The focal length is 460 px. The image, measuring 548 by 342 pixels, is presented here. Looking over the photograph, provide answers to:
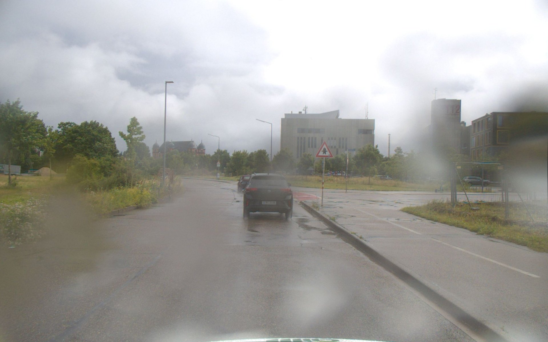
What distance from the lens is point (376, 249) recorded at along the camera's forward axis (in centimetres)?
910

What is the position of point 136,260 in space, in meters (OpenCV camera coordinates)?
(-2.55, 1.59, 8.27)

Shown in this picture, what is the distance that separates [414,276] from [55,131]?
5077 centimetres

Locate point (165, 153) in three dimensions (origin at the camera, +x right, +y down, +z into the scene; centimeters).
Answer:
(-868, -106, 3539)

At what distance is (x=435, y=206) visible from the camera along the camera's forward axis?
17.8 metres

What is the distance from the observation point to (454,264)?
24.9 feet

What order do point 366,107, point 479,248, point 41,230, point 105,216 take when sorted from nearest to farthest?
point 479,248 < point 41,230 < point 105,216 < point 366,107

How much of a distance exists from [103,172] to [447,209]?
23.0 metres

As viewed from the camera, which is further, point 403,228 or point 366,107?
point 366,107

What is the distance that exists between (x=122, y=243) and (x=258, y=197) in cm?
602

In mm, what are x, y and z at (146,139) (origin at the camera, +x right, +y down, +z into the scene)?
(-10662, -2226, 37133)

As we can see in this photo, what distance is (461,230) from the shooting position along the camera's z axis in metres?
12.3

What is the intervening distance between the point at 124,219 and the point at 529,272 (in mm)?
12273

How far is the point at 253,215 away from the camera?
50.7 feet

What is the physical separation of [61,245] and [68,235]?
1977 millimetres

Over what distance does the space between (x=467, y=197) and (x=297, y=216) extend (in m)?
9.58

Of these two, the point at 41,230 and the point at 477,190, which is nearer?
the point at 41,230

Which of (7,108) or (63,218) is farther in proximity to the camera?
(7,108)

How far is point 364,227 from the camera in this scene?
12.8 meters

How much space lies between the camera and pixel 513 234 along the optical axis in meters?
10.8

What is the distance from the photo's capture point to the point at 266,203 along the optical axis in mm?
15580

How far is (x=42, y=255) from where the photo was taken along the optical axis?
10.9 m

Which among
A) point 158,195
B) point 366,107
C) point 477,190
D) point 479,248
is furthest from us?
point 477,190
